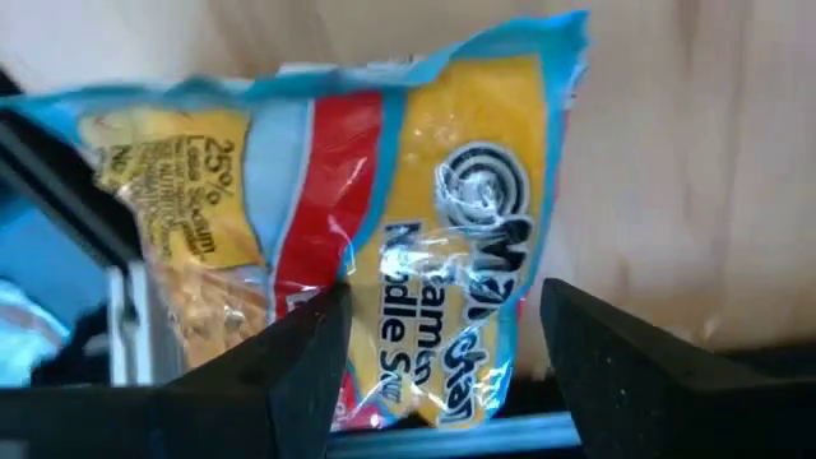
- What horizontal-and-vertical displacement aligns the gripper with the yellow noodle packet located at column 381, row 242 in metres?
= left 0.016, up 0.021
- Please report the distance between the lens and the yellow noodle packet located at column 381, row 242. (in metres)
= 0.090
